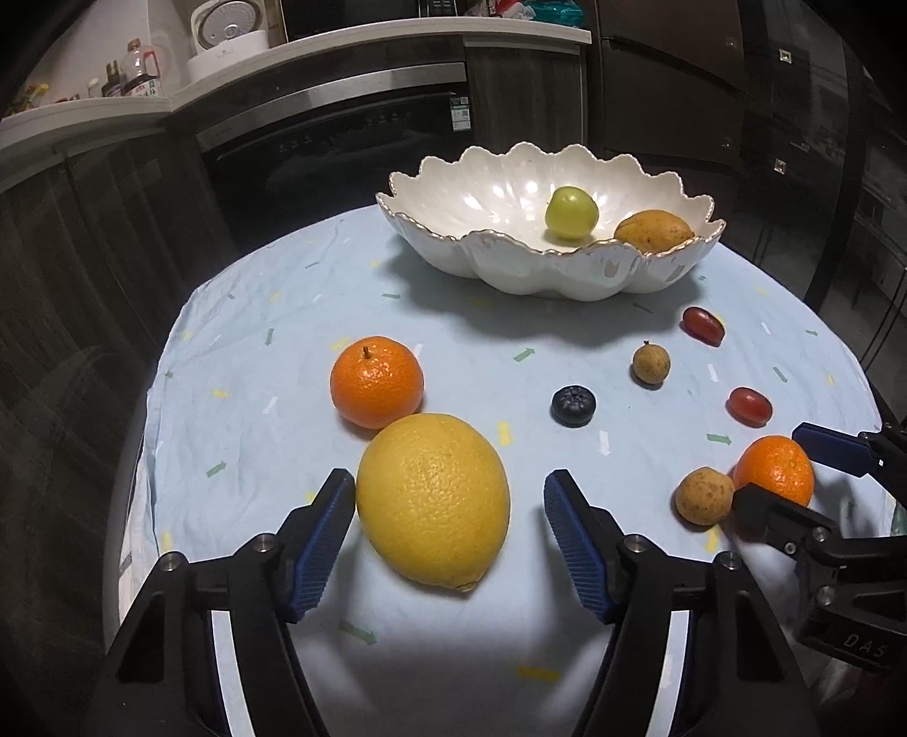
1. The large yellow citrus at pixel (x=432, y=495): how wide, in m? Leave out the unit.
0.049
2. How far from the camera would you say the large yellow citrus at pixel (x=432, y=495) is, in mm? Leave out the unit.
96
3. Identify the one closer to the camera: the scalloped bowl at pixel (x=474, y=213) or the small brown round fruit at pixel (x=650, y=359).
small brown round fruit
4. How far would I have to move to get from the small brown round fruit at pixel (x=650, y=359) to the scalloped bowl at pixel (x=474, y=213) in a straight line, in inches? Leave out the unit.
9.6
